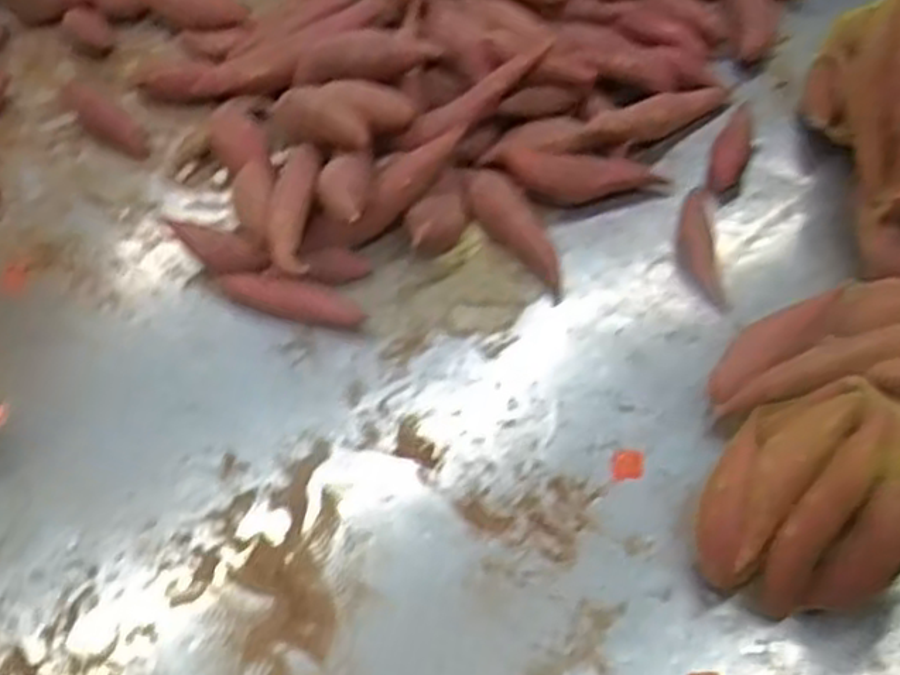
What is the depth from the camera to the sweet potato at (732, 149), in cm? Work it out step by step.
Opposite edges: (750, 108), (712, 193)
True span parallel to the image plane ~ 8.2 cm
Span in the image = sqrt((750 - 712)**2 + (193 - 108)**2) = 93 px
Focal length ~ 950 px
Distance from the camera = focal length * true span / span in the image = 950 * 8.2 / 93 = 83.8 cm
